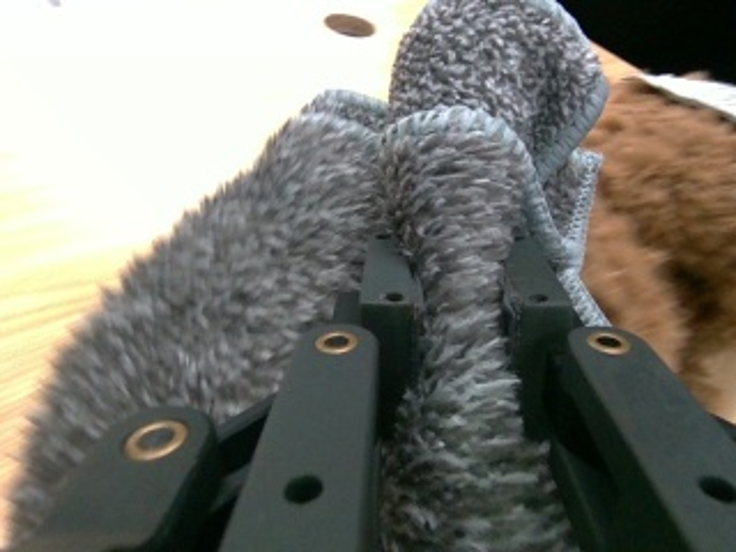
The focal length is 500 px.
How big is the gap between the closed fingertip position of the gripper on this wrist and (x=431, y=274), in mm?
13

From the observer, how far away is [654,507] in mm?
48

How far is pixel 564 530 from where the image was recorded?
0.07 metres

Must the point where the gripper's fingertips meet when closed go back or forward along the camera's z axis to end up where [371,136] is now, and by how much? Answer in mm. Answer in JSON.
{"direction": "forward", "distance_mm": 30}

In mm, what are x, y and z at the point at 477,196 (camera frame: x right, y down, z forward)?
(22, -16, 98)

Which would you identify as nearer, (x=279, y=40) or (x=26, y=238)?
(x=26, y=238)

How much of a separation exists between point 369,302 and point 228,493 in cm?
3.6

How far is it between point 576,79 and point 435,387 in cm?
8.9

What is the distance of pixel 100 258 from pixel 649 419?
0.813 ft

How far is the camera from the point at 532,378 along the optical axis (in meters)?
0.08

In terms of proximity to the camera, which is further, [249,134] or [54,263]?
[249,134]

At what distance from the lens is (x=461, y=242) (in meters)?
0.10

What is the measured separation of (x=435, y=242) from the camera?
96 mm

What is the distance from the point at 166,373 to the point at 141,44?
0.36m

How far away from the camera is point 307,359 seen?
0.242ft

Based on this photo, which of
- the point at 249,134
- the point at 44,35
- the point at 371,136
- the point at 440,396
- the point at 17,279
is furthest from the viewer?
the point at 44,35

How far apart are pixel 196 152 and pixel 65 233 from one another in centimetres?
8.7

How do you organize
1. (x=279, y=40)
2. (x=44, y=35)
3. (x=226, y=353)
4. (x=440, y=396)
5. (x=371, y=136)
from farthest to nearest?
(x=279, y=40)
(x=44, y=35)
(x=371, y=136)
(x=226, y=353)
(x=440, y=396)

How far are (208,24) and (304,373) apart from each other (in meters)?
0.43

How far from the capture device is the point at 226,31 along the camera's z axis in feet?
1.36

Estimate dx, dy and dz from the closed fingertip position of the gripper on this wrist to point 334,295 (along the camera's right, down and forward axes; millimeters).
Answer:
(-22, 9, 6)

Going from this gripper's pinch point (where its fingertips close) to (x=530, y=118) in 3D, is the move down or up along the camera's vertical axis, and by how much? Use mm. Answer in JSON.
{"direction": "up", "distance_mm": 36}

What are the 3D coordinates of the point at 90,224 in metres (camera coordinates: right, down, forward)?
(-0.136, -0.026, 0.259)

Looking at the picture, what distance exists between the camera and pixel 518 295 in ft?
0.28

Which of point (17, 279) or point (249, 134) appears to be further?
point (249, 134)

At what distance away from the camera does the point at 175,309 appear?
0.11m

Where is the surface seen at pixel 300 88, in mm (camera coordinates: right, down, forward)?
(-49, -138, 372)
